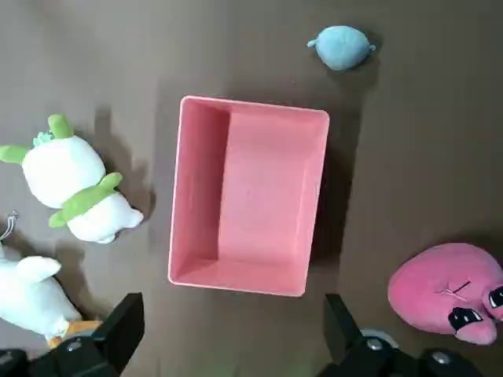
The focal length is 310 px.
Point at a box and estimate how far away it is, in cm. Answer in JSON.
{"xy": [248, 170], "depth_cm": 59.9}
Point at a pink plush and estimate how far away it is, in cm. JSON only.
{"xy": [446, 290], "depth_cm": 49.7}
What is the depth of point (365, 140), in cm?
58.9
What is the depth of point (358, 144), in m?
0.59
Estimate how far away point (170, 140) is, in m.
0.60
